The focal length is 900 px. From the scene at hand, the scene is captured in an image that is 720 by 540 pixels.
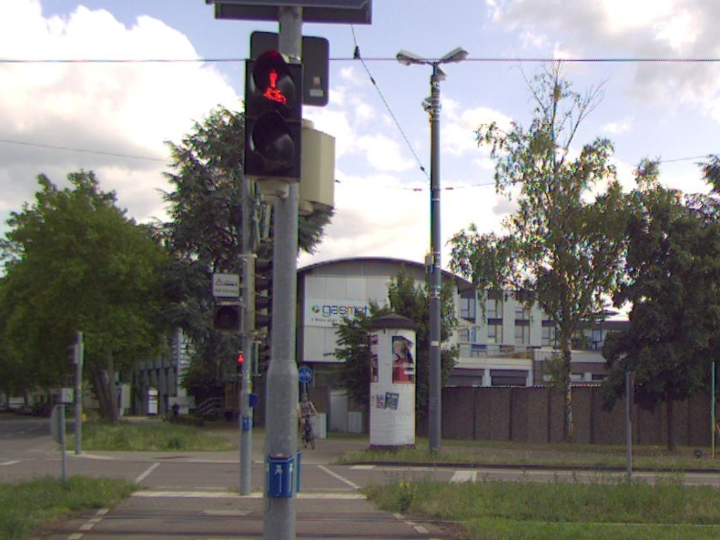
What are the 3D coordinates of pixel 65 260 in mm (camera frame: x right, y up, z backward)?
(-13546, 251, -45031)

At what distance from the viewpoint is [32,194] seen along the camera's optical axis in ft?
158

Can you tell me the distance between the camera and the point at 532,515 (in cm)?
1052

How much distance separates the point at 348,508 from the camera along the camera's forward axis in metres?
11.7

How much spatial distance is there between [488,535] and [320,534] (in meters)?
1.78

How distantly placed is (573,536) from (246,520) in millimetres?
4016

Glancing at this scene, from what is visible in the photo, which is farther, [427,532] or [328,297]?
[328,297]

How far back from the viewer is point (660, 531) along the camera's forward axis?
854 centimetres

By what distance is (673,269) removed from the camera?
27867mm

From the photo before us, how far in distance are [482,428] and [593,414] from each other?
5619mm

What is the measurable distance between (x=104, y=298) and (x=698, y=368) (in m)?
30.1

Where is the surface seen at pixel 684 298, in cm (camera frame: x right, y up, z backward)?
(1043, -78, -2792)

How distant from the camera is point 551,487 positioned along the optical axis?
39.3 feet

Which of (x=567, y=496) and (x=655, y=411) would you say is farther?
(x=655, y=411)

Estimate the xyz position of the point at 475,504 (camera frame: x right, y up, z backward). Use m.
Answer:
(1.49, -2.92, -11.39)

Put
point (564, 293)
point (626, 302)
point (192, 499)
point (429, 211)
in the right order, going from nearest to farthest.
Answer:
point (192, 499)
point (429, 211)
point (626, 302)
point (564, 293)

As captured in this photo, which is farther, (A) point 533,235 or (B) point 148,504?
(A) point 533,235

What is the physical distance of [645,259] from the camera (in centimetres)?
2777

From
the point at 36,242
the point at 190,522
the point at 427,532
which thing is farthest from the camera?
the point at 36,242

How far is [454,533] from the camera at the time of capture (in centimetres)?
944

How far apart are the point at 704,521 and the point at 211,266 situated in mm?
44637

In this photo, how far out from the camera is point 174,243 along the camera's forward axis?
5794cm

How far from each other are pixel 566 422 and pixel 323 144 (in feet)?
97.6
